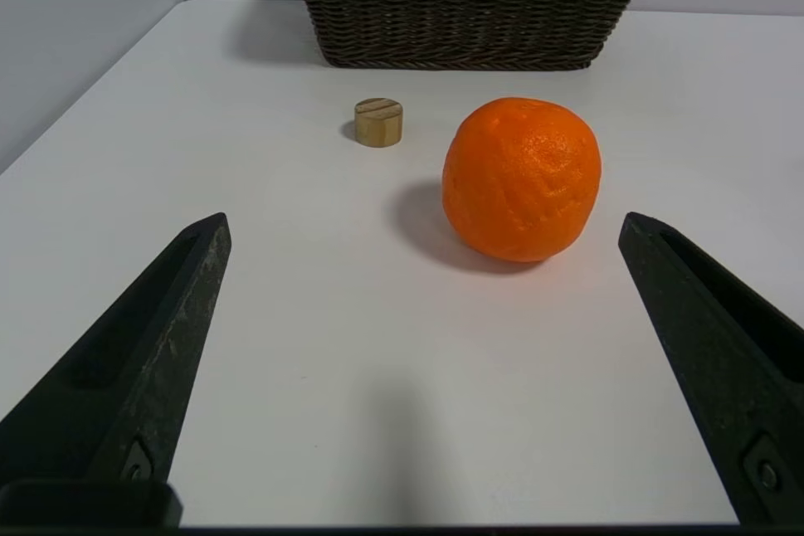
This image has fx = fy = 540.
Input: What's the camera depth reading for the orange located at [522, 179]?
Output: 23 centimetres
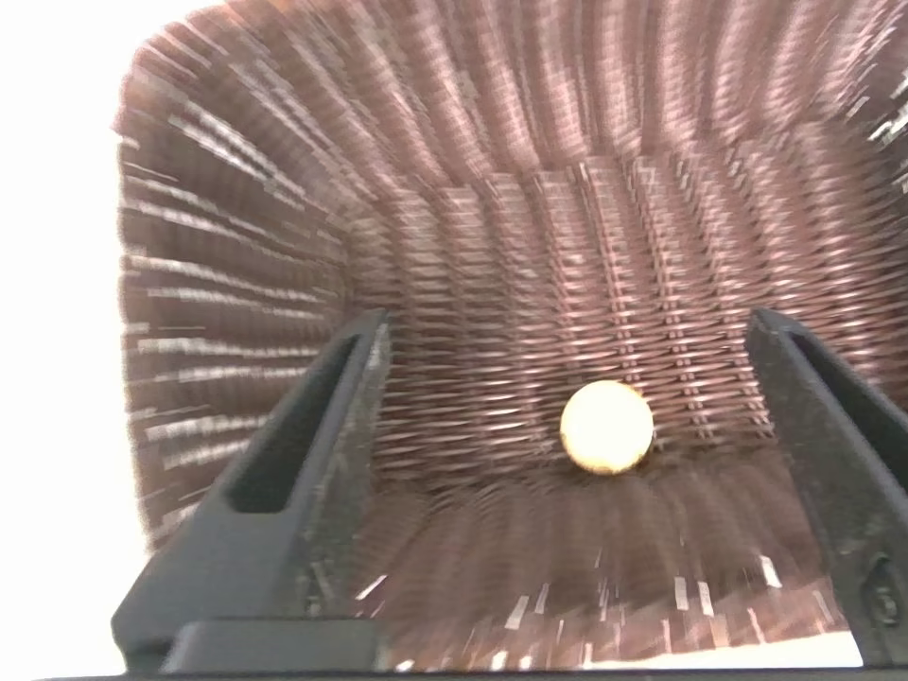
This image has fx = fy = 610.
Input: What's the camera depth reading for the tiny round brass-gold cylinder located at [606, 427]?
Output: 25 centimetres
